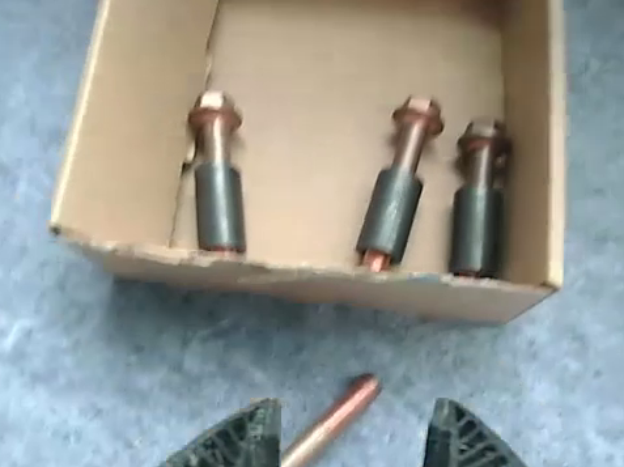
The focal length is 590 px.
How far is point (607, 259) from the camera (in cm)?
23.1
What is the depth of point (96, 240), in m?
0.190
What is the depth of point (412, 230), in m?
0.231
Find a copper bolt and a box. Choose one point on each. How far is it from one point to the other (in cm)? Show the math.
Copper bolt: pixel (215, 119), depth ≈ 22.7 cm
Box: pixel (317, 64), depth ≈ 25.0 cm
Difference in the image plane ≈ 4.9 cm
Depth difference = 25.0 − 22.7 = 2.3 cm
Total distance = √(difference in the image plane² + depth difference²) = √(4.9² + 2.3²) = 5.4 cm
